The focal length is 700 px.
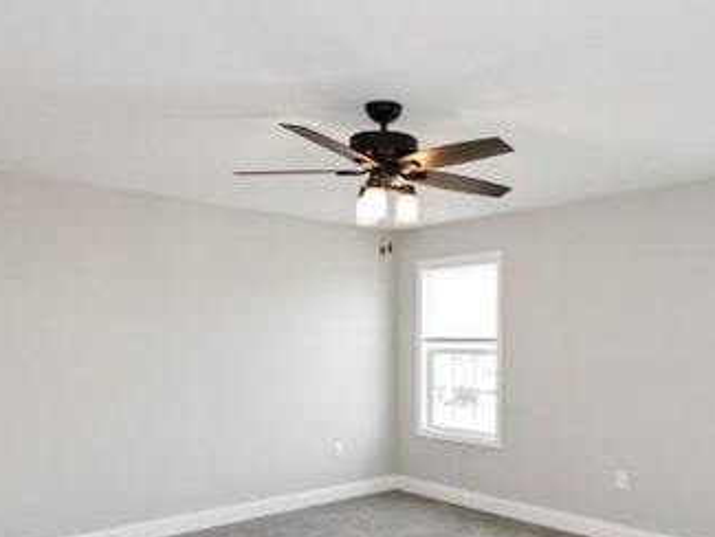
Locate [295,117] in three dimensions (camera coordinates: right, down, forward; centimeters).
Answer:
(-27, -70, 347)

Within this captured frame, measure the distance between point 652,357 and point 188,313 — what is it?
11.1 ft

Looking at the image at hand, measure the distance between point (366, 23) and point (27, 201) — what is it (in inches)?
127

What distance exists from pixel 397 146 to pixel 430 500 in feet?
12.6

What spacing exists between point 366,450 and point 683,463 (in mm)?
2912

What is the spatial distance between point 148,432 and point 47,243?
1456mm

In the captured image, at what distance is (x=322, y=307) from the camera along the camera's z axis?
6197 mm

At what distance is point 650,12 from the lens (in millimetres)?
2285

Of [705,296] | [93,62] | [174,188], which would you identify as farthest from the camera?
[174,188]

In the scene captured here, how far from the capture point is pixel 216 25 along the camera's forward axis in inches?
100

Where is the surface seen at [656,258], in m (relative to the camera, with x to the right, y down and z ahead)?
(2.06, -0.07, 4.64)

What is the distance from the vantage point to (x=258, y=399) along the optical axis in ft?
18.8

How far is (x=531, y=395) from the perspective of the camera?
539 centimetres

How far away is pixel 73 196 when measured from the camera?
5040 mm

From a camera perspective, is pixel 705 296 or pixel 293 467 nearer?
pixel 705 296

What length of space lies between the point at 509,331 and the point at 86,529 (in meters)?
3.41

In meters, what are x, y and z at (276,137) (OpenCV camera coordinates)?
(-0.40, -0.66, 3.81)

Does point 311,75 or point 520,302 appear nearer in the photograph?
point 311,75

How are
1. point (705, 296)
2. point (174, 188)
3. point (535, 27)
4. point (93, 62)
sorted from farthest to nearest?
point (174, 188), point (705, 296), point (93, 62), point (535, 27)

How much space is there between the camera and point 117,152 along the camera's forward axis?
4.24 metres

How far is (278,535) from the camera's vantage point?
199 inches

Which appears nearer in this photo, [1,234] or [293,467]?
[1,234]

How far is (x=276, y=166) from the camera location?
4445 millimetres
